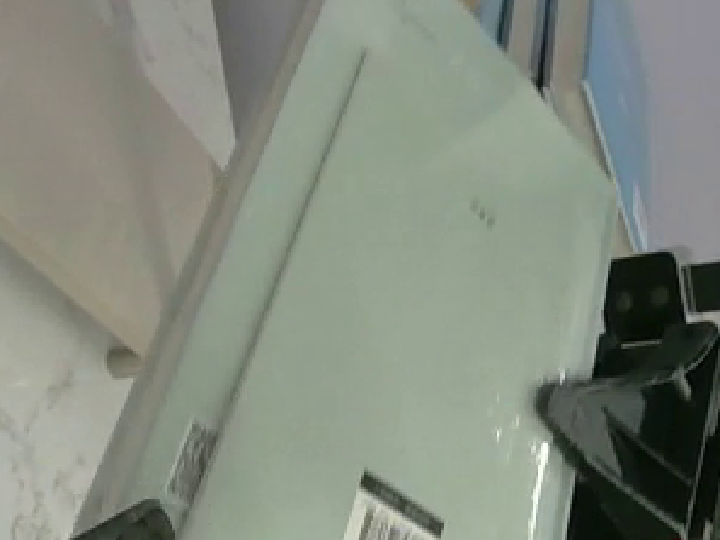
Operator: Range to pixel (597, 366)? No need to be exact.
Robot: 39 cm.
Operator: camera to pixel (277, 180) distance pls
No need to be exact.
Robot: 25 cm.
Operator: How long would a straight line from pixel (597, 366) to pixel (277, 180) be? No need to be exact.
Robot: 19 cm.
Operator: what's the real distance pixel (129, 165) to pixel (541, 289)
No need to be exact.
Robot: 48 cm.
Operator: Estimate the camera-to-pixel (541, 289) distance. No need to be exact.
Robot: 32 cm.
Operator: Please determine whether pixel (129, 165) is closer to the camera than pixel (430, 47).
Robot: No.
